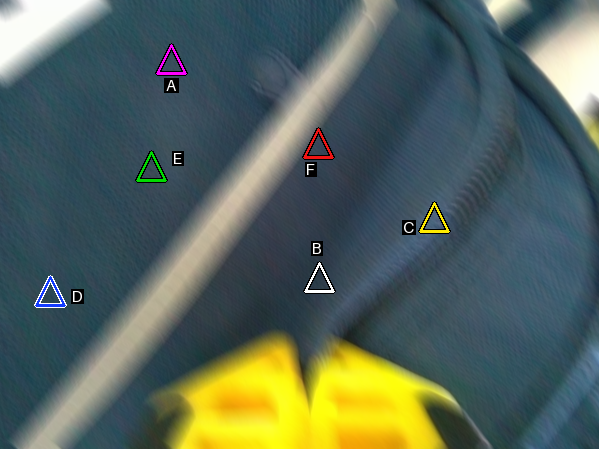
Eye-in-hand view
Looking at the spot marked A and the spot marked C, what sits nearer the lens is the spot marked C.
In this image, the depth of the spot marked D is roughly 12 centimetres.
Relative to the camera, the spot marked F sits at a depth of 10 centimetres.
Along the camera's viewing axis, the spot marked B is 9 centimetres out.
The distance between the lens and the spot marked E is 11 centimetres.
